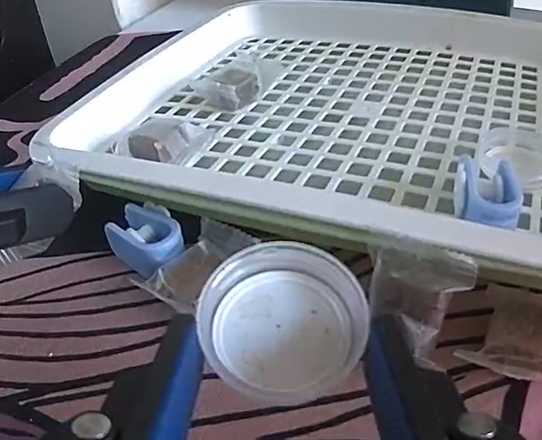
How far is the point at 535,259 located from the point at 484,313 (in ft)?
0.123

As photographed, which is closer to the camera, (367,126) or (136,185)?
(136,185)

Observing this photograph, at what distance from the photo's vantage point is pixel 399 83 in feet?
1.038

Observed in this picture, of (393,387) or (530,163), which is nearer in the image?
(393,387)

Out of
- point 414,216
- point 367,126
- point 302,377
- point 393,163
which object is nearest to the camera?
point 302,377

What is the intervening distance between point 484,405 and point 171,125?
0.200 metres

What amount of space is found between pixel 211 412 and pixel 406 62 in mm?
269

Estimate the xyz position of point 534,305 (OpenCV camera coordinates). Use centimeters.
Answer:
(9.1, 3.0, 16.1)

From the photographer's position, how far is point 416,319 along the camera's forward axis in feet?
0.537

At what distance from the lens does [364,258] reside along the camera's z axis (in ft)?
0.712

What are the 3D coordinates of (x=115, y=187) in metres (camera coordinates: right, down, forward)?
(-0.072, -0.014, 0.231)

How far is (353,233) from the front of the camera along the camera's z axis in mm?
181

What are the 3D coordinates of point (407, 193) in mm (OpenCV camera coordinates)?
(61, -12, 227)

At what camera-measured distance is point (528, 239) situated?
0.161m

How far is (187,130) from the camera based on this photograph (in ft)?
0.879

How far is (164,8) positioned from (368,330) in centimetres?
55.7

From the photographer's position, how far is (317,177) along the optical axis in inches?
9.69

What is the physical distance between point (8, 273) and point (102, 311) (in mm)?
67

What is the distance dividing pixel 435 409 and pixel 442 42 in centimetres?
33.0

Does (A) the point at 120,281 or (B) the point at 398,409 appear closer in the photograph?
(B) the point at 398,409

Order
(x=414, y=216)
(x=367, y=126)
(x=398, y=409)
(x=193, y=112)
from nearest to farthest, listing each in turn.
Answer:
(x=398, y=409), (x=414, y=216), (x=367, y=126), (x=193, y=112)

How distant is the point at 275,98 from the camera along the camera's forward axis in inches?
12.69

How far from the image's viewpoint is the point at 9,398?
0.177m
